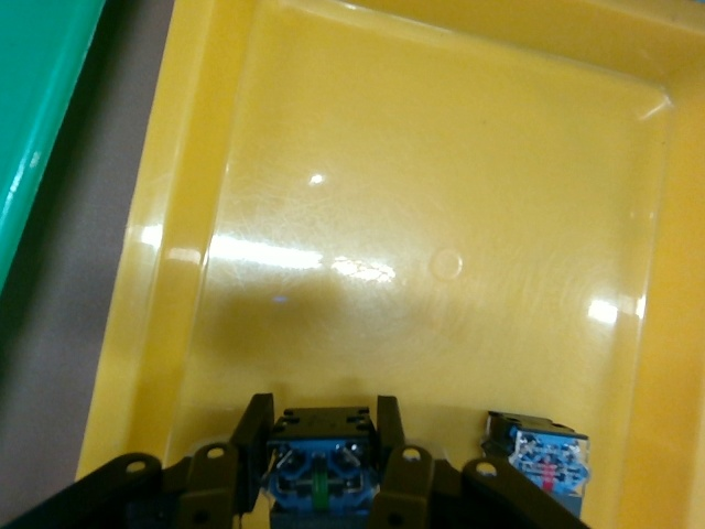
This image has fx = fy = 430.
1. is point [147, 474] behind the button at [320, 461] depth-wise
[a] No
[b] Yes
a
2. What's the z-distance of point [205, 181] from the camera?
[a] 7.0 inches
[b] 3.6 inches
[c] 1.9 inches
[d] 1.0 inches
a
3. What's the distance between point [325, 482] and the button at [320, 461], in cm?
0.7 centimetres.
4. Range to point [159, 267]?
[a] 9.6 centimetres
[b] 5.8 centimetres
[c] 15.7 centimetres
c
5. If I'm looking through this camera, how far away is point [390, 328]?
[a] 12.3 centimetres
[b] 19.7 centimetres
b
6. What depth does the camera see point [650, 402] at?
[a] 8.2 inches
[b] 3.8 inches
a
